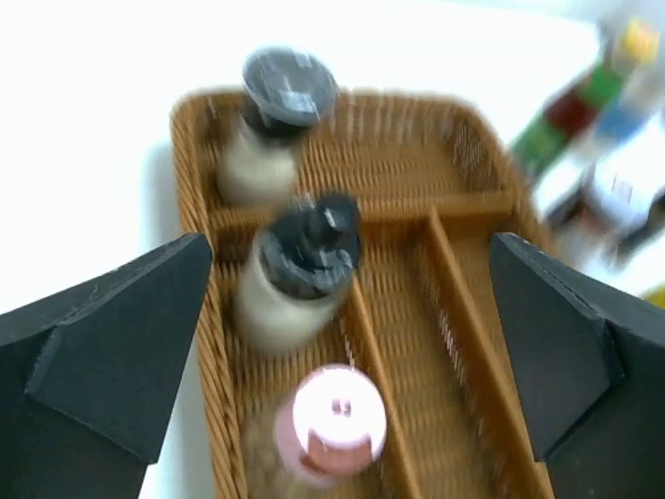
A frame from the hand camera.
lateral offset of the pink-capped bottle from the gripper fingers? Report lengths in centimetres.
1.8 cm to the left
